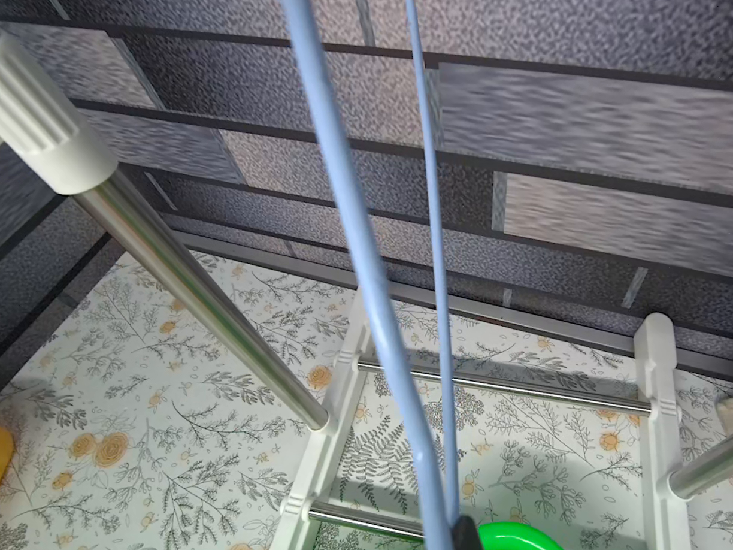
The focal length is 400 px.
Question: what is distance between the spot at (202, 8) and the spot at (226, 386)
In m, please. Digits only.
Answer: 0.391

Question: Along the viewing direction, how far away is the spot at (612, 462) in m? Digits only.
Answer: 0.383

Question: From where this photo was taken, how far away is the spot at (476, 319) in m? Digits only.
Answer: 0.541

Question: which one closer to camera, the spot at (374, 17) or the spot at (106, 516)?
Answer: spot at (374, 17)

Question: So how far is the spot at (106, 516) from the spot at (612, 462) in m? Digits only.
Answer: 0.571

Question: What depth does the camera see the spot at (226, 386) at in m? Digits only.
Answer: 0.566

Question: Which is nearest the camera out of the spot at (254, 239) and the spot at (202, 8)?
Answer: spot at (202, 8)

